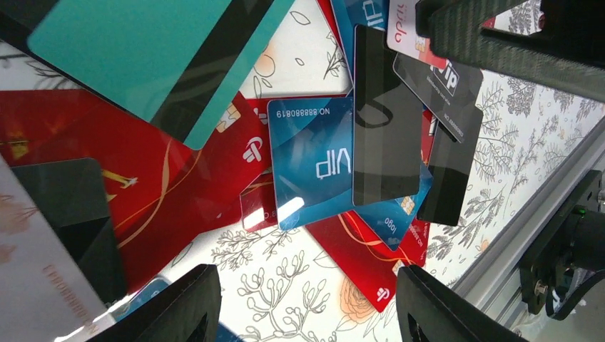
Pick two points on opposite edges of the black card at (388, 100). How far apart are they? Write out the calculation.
True size: about 7.8 cm
Edges: (387, 199), (389, 48)
Size in the image = sqrt((389 - 387)^2 + (199 - 48)^2) = 151 px
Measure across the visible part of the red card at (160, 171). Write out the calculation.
True size: about 5.2 cm
Edges: (113, 107), (204, 231)
Size in the image = sqrt((204 - 113)^2 + (231 - 107)^2) = 154 px
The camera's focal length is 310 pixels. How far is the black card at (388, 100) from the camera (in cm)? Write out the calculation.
Depth = focal length * true size / size in the image = 310 * 7.8 / 151 = 16.0 cm
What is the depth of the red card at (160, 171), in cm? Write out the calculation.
Depth = focal length * true size / size in the image = 310 * 5.2 / 154 = 10.5 cm
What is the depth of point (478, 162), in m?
0.227
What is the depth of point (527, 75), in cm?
10.3
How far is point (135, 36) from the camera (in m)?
0.095
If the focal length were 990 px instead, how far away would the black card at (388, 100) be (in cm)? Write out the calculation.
Depth = focal length * true size / size in the image = 990 * 7.8 / 151 = 51.1 cm
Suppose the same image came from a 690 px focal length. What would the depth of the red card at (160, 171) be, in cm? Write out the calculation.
Depth = focal length * true size / size in the image = 690 * 5.2 / 154 = 23.3 cm
